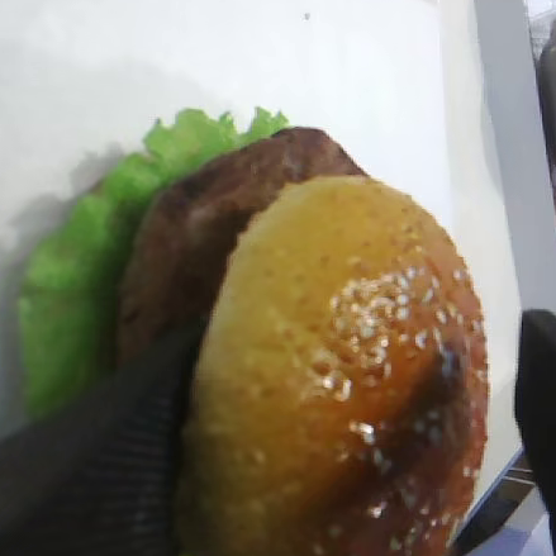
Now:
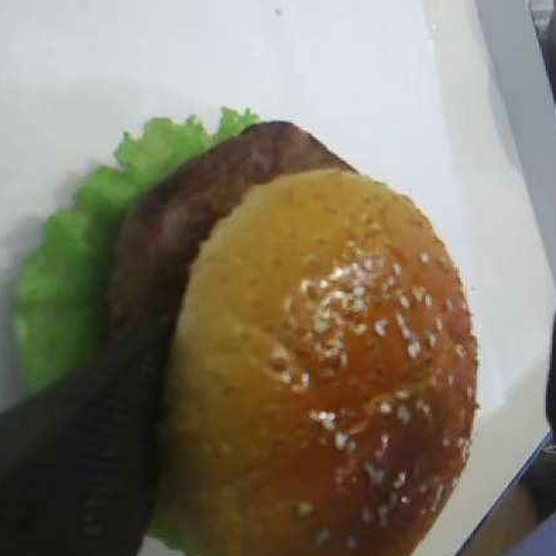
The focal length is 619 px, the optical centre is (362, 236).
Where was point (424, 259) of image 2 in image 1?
[456, 276]
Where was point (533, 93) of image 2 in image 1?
[524, 118]
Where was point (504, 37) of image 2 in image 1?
[502, 59]
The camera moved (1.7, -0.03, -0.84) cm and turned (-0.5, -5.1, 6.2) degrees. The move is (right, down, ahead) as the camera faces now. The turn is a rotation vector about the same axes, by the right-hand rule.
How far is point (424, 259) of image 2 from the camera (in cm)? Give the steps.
Match in image 1: (456, 276)
Lens distortion: small
Without the rotation = (456, 276) rotated by (0.5, 5.1, -6.2) degrees = (517, 258)
Parallax in x = 517 - 424 = 93 px
Pixels from centre = 517 - 362 = 155 px
Depth = (focal length * move right - pixels from centre * move ahead) / parallax = (619 * 1.7 - 155 * (-0.84)) / 93 = (1052.3 - (-130.2)) / 93 = 1182.5 / 93 = 12.7 cm
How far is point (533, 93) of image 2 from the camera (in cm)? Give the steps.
Match in image 1: (524, 118)
Lens distortion: small
Without the rotation = (524, 118) rotated by (0.5, 5.1, -6.2) degrees = (570, 89)
Parallax in x = 570 - 533 = 37 px
Pixels from centre = 570 - 362 = 208 px
Depth = (focal length * move right - pixels from centre * move ahead) / parallax = (619 * 1.7 - 208 * (-0.84)) / 37 = (1052.3 - (-174.72)) / 37 = 1227.02 / 37 = 33.2 cm
